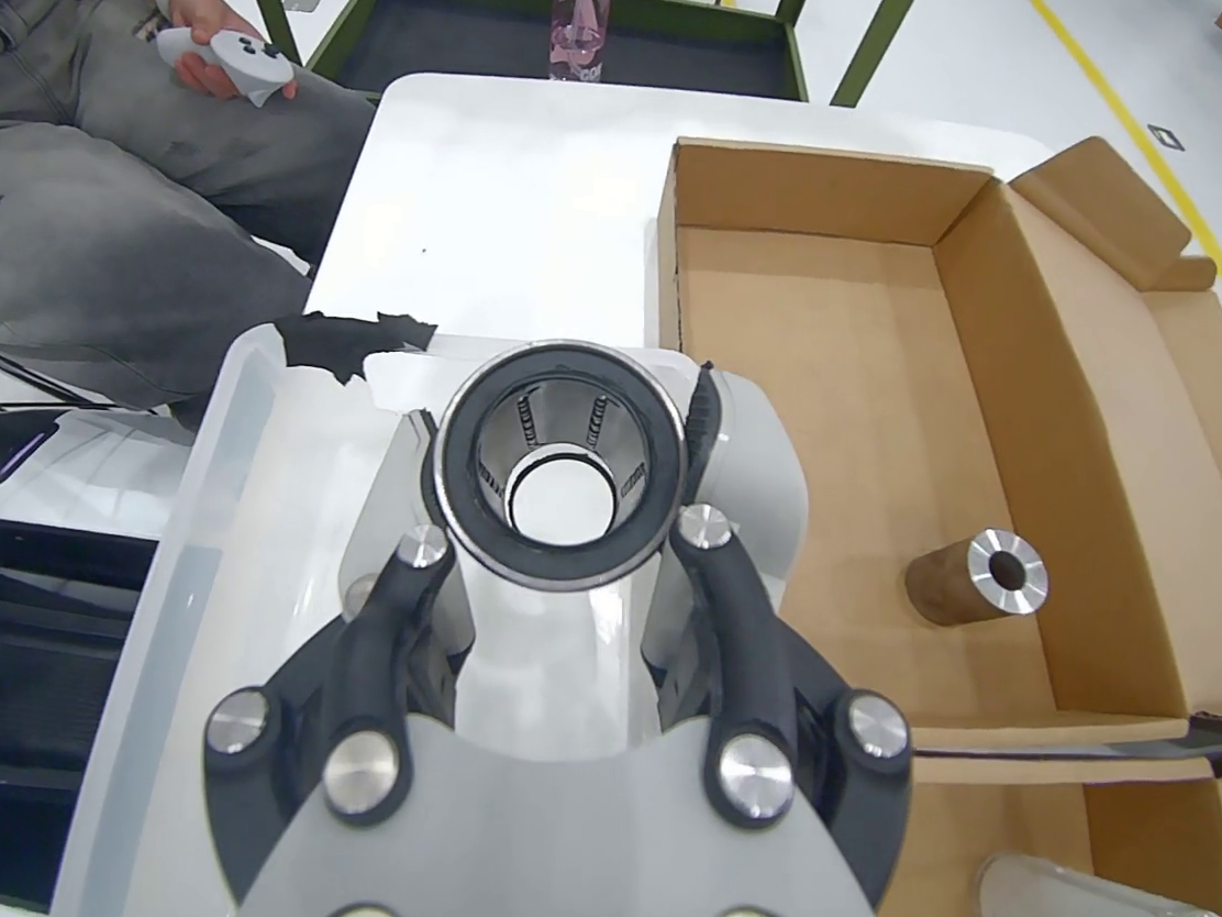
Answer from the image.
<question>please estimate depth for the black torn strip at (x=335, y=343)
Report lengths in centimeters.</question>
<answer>21.5 centimeters</answer>
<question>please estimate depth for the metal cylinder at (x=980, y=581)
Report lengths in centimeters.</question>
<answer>22.1 centimeters</answer>
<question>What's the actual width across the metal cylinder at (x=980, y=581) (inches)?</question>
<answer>1.5 inches</answer>
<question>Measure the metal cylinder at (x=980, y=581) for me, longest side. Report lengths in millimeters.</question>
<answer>61 millimeters</answer>
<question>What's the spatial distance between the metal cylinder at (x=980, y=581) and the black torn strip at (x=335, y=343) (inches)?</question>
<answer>11.7 inches</answer>
